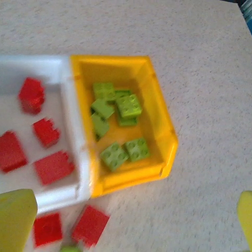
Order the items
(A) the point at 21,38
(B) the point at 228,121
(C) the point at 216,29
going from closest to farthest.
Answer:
(A) the point at 21,38, (B) the point at 228,121, (C) the point at 216,29

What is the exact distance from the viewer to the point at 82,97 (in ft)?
0.82

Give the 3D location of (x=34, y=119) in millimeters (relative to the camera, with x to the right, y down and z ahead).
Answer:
(-133, -10, 298)

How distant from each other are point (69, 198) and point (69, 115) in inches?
3.92

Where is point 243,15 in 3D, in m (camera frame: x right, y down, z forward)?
(0.367, -0.344, 0.619)

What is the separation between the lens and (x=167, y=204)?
1.052 feet

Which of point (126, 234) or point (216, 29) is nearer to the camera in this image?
point (126, 234)

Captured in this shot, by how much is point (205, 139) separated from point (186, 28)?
0.916ft

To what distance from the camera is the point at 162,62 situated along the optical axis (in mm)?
420

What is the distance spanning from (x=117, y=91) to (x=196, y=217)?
9.73 inches

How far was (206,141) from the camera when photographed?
38.7 cm

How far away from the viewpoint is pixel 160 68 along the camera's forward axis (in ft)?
1.35

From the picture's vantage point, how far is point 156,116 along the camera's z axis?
0.981 ft

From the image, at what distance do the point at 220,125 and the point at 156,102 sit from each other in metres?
0.20

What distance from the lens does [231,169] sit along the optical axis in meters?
0.39

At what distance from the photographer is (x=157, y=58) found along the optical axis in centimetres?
41.8

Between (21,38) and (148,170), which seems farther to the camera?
(21,38)
